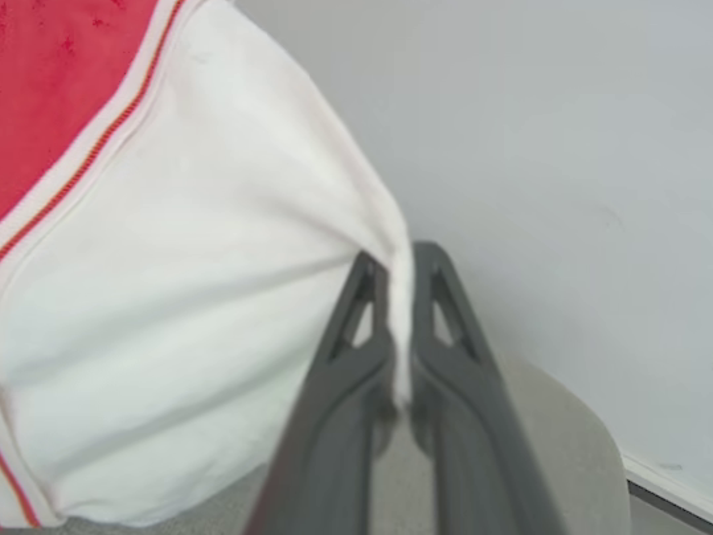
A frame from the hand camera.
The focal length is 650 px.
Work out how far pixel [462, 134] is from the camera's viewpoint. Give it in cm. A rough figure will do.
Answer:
52
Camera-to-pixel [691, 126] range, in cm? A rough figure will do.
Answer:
45
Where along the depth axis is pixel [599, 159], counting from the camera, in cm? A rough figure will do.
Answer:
50
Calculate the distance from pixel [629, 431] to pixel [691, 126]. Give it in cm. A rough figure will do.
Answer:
46
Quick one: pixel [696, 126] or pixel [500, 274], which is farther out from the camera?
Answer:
pixel [500, 274]
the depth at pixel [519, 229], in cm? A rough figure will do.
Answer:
59
